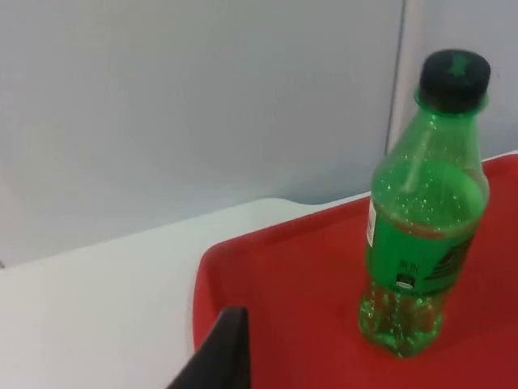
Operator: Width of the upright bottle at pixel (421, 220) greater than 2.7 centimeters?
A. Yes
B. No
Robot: A
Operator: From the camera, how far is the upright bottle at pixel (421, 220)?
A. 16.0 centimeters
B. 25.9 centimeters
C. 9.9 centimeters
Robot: B
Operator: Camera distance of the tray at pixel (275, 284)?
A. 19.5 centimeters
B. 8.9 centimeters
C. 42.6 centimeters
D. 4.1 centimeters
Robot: C
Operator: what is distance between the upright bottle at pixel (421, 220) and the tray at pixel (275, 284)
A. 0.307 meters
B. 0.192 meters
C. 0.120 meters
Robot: B
